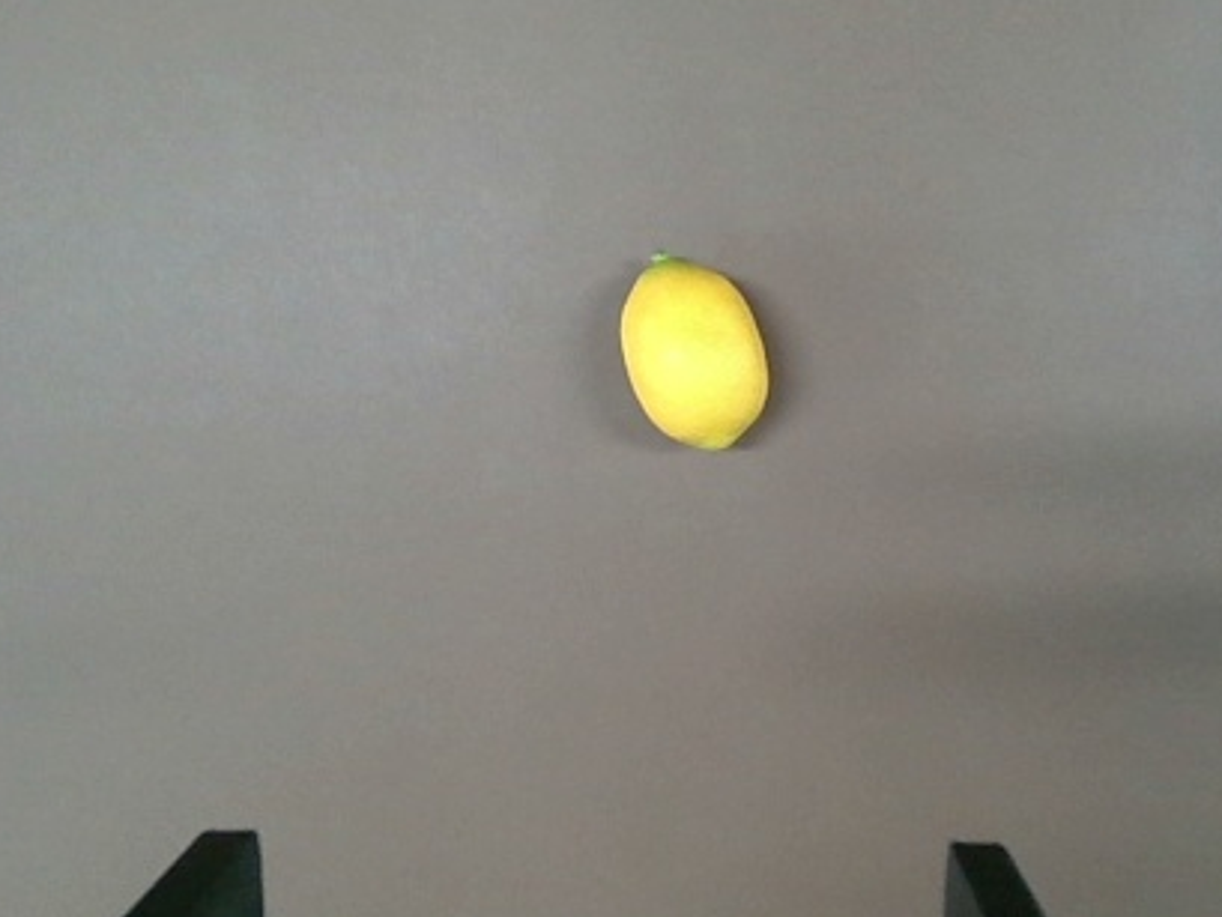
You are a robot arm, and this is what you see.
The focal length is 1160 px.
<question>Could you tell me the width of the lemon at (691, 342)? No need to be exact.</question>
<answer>roughly 6cm</answer>
